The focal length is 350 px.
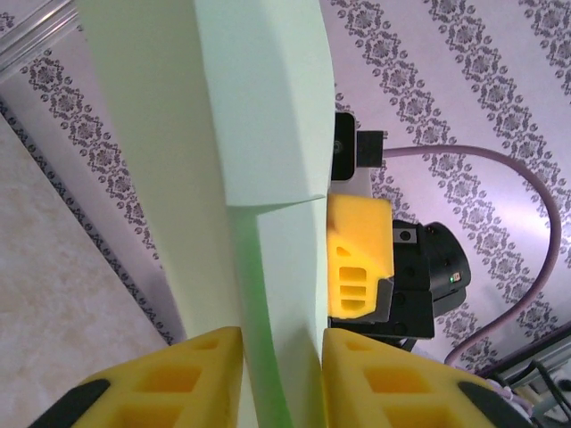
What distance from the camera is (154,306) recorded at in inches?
27.40

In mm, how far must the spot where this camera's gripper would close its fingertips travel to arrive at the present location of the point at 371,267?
53

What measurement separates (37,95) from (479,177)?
32.52 inches

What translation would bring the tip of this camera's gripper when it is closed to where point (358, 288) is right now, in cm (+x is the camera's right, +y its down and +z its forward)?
(3.1, -0.5, 5.0)

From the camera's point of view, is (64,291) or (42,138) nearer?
(64,291)

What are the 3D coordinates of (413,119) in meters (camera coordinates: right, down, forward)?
(0.234, -0.171, 0.610)

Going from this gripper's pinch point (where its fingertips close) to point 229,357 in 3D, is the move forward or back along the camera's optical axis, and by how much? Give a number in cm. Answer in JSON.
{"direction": "back", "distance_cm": 1.7}

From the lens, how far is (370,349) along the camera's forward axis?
7.7 cm

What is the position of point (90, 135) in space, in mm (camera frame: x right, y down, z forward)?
(-355, -154, 654)

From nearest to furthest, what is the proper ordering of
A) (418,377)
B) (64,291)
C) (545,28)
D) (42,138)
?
(418,377)
(64,291)
(545,28)
(42,138)

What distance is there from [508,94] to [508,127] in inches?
2.16

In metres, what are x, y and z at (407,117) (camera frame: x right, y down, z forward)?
(0.223, -0.174, 0.610)

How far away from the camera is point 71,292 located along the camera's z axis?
0.49 m

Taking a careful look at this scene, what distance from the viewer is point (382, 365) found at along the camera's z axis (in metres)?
0.07

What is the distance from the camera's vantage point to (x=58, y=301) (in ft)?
1.52

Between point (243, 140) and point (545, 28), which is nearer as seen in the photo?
point (243, 140)

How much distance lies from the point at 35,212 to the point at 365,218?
0.56 meters

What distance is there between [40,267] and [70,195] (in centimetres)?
24.0

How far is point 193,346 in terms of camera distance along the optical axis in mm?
79

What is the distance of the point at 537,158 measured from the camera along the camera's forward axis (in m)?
0.62

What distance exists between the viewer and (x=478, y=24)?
0.59 metres

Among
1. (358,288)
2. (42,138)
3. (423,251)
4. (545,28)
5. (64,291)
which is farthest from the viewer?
(42,138)

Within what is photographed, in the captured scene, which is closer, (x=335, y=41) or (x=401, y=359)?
(x=401, y=359)

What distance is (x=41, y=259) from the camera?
47.9 cm

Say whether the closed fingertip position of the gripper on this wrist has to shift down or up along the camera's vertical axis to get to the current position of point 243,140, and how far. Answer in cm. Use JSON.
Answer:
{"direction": "up", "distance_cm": 5.0}

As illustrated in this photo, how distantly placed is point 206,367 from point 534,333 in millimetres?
841

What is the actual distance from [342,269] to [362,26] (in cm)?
57.5
